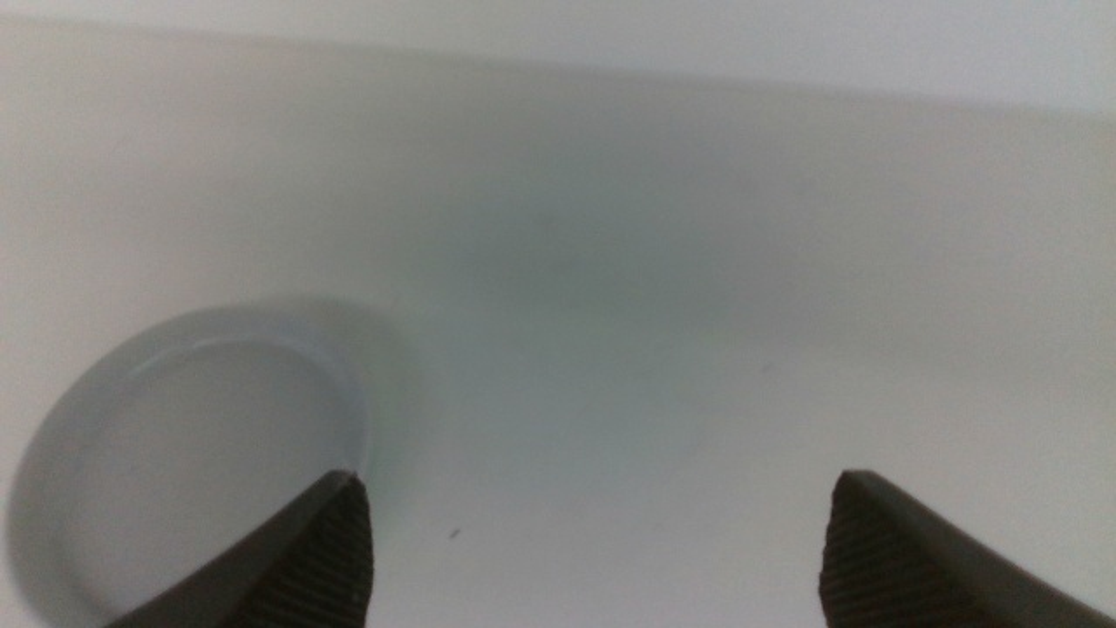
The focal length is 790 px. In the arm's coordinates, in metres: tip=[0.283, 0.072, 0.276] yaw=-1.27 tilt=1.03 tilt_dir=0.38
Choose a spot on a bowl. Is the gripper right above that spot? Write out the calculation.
Bowl: at (183, 435)
Going straight down, the gripper lands: below the image
Error right in the image ≈ -0.253 m
Error up in the image ≈ 0.174 m
Image right, in the arm's axes = (cos(yaw), sin(yaw)) = (cos(-1.27), sin(-1.27)) = (0.296, -0.955)
Image up, in the arm's axes = (-sin(yaw), cos(yaw)) = (0.955, 0.296)
Move = error right · image right + error up · image up = -0.253 · (0.296, -0.955) + 0.174 · (0.955, 0.296) = (0.091, 0.293) m
New position = tip + move = (0.283, 0.072) + (0.091, 0.293) = (0.374, 0.365) m
Distance to move = √(0.091² + 0.293²) = 0.307 m
Lined up (within 0.02 m)? 0.307 ≥ 0.02, so no
